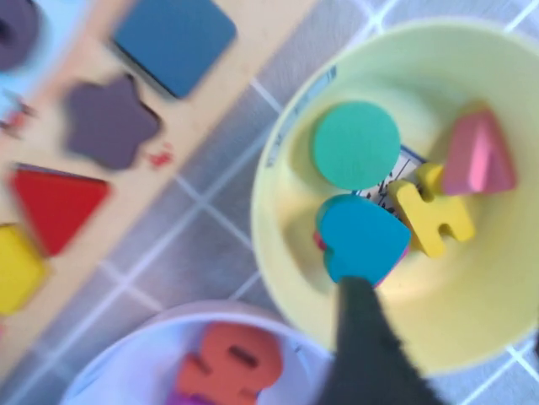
**Going by the picture, should the red triangle near (55, 203) be shifted right or left to make it less off-centre?**
right

**A person facing the same way as the camera: which side of the green disc is the pink triangle near (477, 155) on for them, right or left?**
right

**Would a gripper moving from the pink triangle near (477, 155) to the green disc need to go rightward in the frame?**
no

**Assuming x increases rightward, does the red triangle near (55, 203) have a larger x-coordinate than the image's centre pixel?**
no

